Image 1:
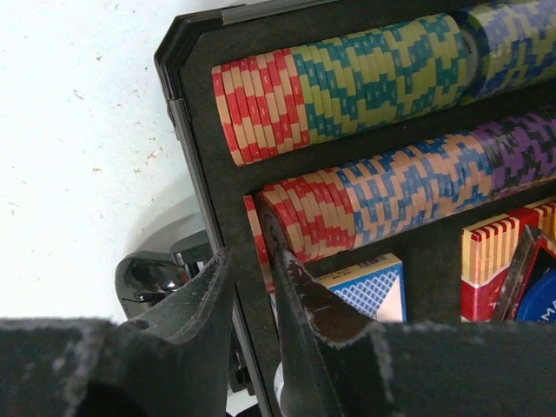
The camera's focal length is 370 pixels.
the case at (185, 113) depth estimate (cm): 14
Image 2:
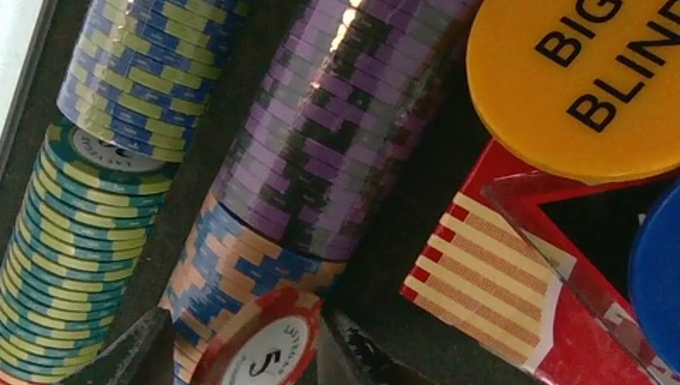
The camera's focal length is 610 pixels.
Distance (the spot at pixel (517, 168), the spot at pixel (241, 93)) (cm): 7
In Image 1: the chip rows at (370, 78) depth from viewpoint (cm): 14
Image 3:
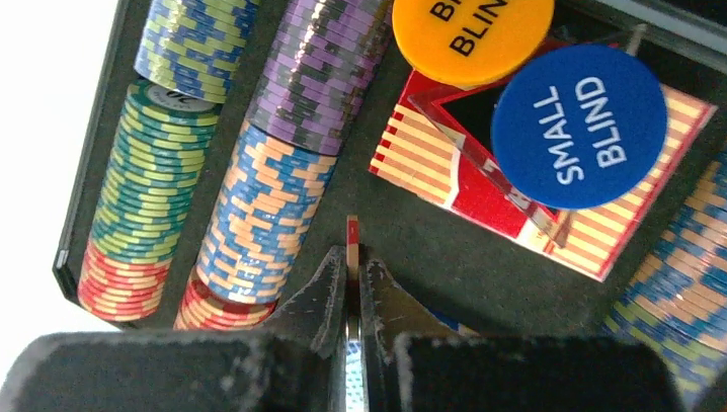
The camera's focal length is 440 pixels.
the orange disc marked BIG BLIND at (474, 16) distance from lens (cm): 13
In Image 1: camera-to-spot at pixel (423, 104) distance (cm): 15
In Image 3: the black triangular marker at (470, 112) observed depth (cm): 14
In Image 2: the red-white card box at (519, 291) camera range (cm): 13
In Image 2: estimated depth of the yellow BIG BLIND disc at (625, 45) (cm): 12
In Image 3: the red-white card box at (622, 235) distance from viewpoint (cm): 15
